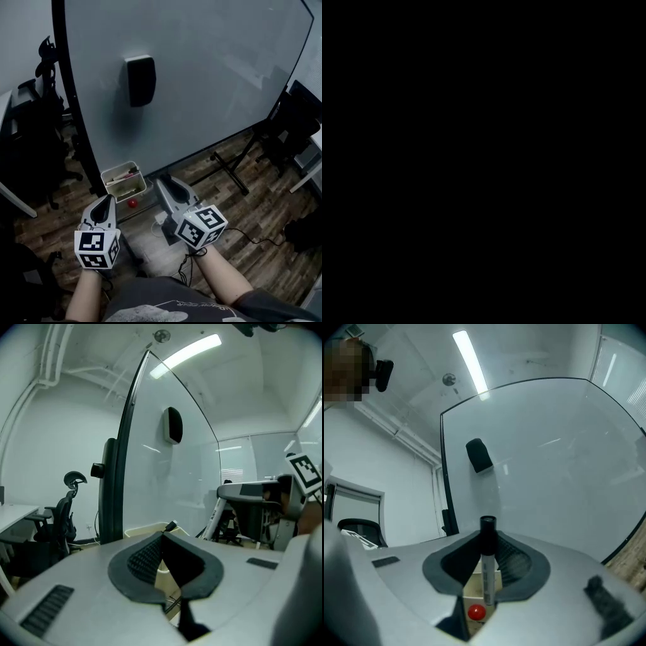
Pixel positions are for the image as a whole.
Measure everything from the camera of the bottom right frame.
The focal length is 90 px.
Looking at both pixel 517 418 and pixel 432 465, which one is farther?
pixel 432 465

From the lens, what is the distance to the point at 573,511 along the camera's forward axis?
0.176 meters

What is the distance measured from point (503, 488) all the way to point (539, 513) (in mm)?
109

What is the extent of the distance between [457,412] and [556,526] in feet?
2.026

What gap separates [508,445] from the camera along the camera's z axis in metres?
0.274

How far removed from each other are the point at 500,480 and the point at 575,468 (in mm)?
216

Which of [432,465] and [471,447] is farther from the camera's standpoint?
[432,465]

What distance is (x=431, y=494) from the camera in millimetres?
2120

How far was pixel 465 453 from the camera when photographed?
31.3 cm

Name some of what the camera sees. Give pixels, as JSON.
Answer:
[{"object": "whiteboard marker", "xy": [488, 575]}]

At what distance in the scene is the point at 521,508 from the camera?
0.715ft

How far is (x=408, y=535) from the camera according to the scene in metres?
1.190

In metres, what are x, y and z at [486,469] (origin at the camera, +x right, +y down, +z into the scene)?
(0.004, -0.042, 0.253)

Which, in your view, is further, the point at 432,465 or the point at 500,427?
the point at 432,465

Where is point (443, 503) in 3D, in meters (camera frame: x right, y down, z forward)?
(-1.052, 0.467, 2.264)

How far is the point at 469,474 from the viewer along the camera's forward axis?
28.5cm

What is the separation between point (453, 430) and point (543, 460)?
0.374 m

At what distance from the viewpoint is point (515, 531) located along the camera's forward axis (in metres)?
0.208
